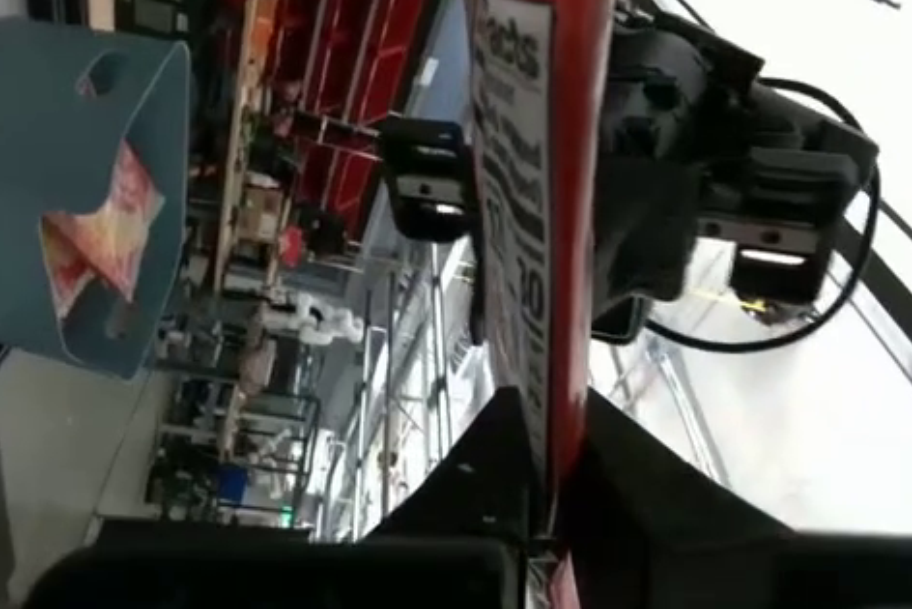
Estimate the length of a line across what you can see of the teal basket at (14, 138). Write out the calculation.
Real span ≈ 24.5 cm
Edge pixels: (21, 347), (66, 27)
Span in pixels = √((66 - 21)² + (347 - 27)²) = 323 px
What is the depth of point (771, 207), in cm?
21.7
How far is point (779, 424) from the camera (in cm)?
233.0
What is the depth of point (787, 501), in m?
2.194
